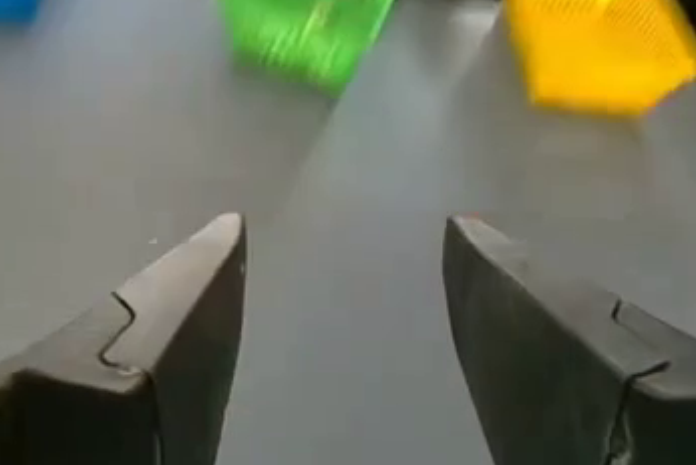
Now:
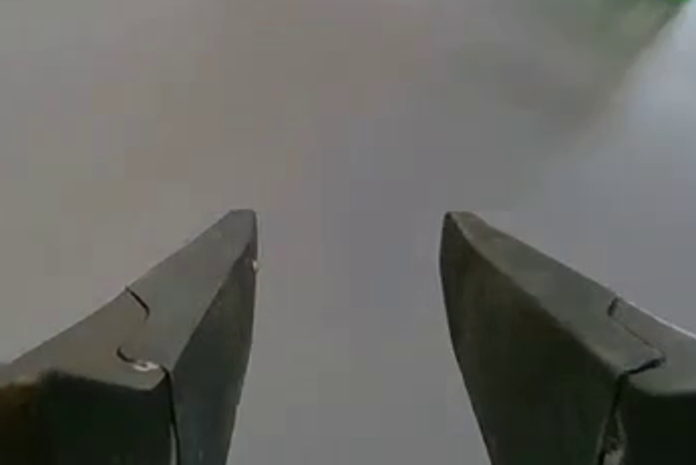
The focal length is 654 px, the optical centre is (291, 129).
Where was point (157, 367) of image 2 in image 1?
on the gripper
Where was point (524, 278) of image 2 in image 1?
on the gripper
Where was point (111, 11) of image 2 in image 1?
out of view
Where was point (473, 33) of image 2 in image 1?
[159, 161]
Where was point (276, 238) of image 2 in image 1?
out of view
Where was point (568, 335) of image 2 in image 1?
on the gripper
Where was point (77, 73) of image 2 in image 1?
out of view
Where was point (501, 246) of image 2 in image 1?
on the gripper
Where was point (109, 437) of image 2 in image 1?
on the gripper
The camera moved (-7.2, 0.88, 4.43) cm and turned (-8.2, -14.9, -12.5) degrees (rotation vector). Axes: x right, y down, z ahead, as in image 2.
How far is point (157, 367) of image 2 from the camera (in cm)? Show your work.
Same point in image 1: it moves with the camera, so can't triangulate
Depth ≈ 6.0 cm
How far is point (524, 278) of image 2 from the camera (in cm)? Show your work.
Same point in image 1: it moves with the camera, so can't triangulate
Depth ≈ 7.9 cm
